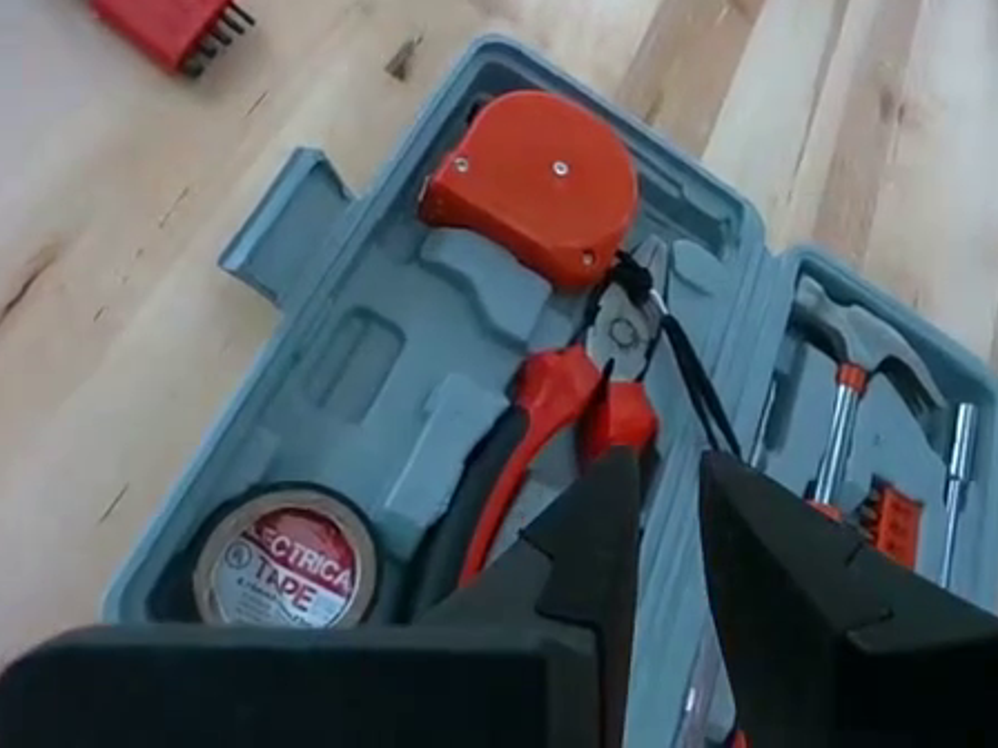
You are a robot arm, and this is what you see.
Gripper yanks the tape roll sideways, camera view: which way does it go, right or left? Answer: right
If you nudge a selection box from the tape roll to the red tape measure on this image using arrow keys, do you press left or right? Answer: right
